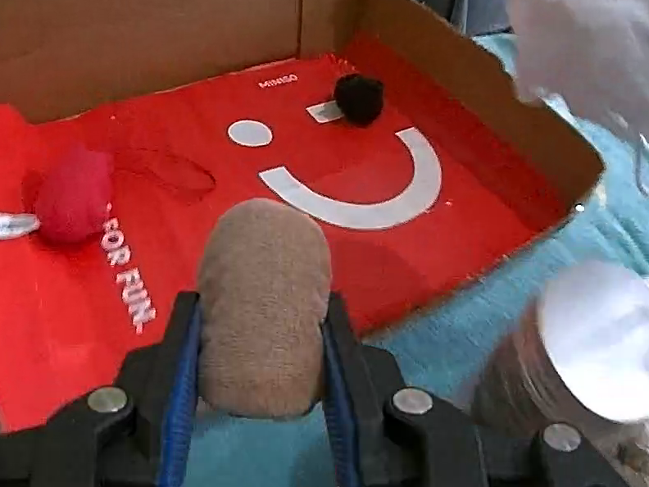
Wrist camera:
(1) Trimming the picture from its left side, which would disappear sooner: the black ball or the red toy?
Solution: the red toy
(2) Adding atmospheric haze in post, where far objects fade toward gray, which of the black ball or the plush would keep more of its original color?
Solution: the plush
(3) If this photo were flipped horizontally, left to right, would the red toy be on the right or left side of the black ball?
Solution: right
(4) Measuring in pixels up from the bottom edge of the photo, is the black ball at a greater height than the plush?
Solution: yes
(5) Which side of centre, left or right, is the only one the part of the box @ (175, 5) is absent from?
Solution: right
